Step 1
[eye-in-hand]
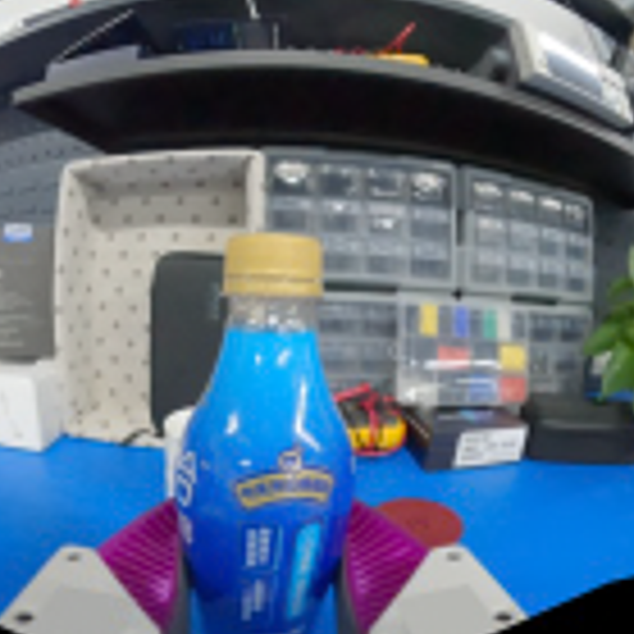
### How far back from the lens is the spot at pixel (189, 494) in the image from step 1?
9.6 cm

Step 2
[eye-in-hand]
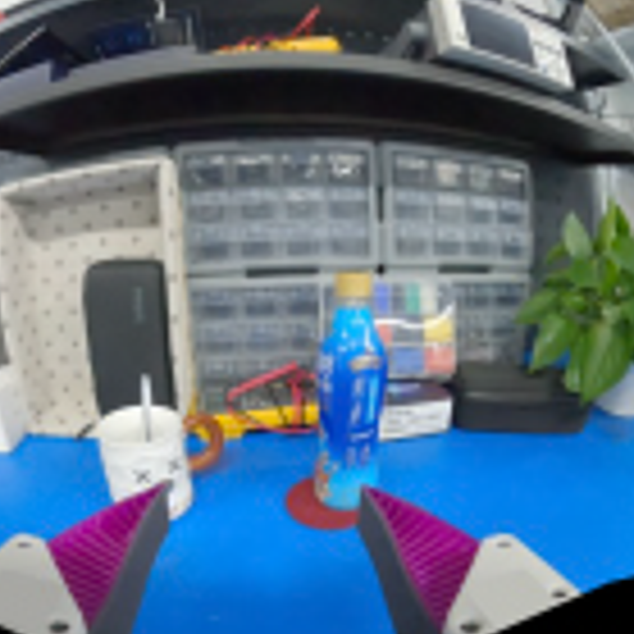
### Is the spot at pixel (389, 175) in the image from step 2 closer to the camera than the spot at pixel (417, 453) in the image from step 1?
no

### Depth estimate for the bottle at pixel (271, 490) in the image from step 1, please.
9.1 cm

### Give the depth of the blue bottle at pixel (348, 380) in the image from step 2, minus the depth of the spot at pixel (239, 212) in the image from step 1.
-17.6 cm

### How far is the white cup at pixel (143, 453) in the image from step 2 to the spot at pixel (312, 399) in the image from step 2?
25.5 cm

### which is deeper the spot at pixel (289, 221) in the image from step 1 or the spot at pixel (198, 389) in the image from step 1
the spot at pixel (289, 221) in the image from step 1

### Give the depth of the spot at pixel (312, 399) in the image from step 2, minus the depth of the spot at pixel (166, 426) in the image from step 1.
22.7 cm

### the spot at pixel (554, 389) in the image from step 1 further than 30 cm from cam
yes

